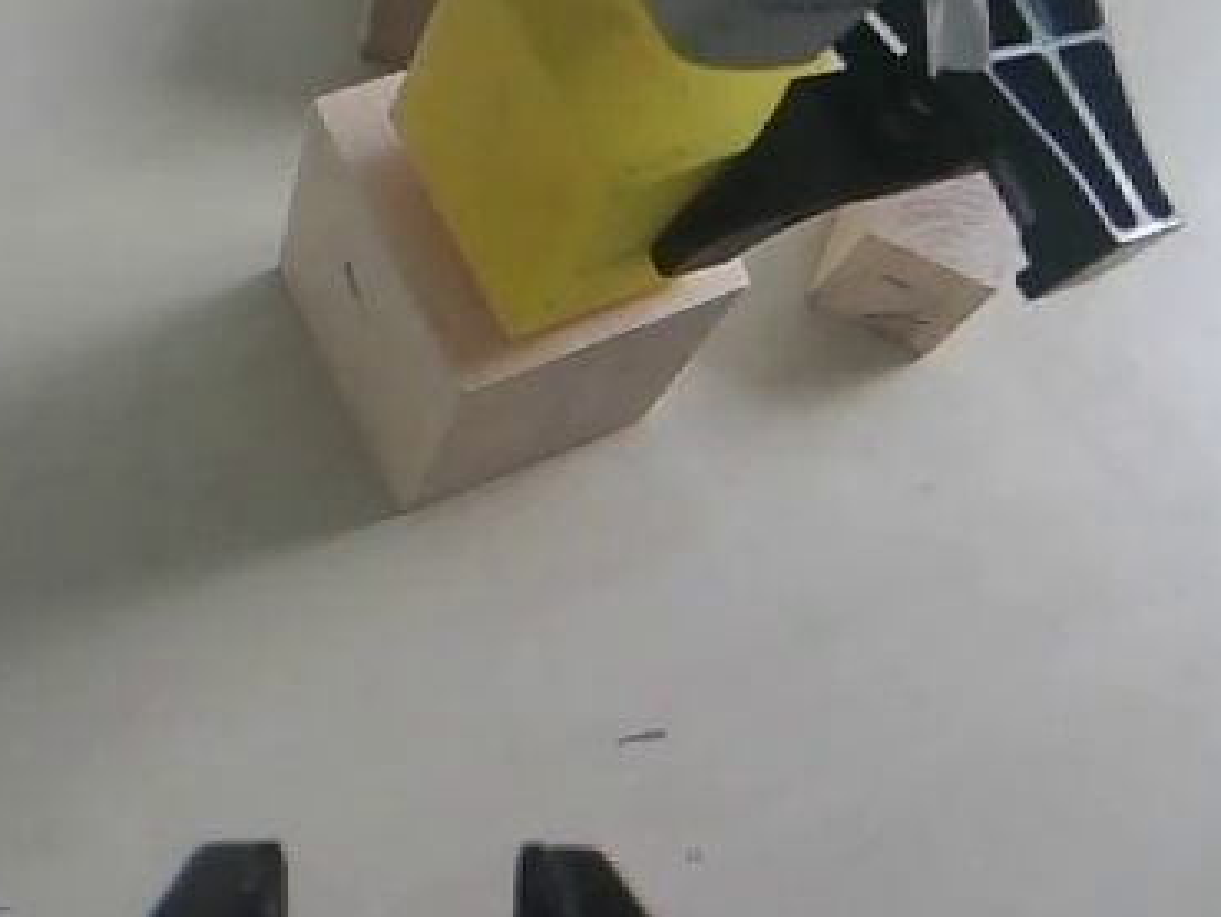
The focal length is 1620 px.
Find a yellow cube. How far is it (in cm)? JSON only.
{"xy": [557, 127], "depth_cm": 29.8}
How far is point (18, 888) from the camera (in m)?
0.382
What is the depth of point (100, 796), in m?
0.392
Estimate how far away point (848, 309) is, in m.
0.471
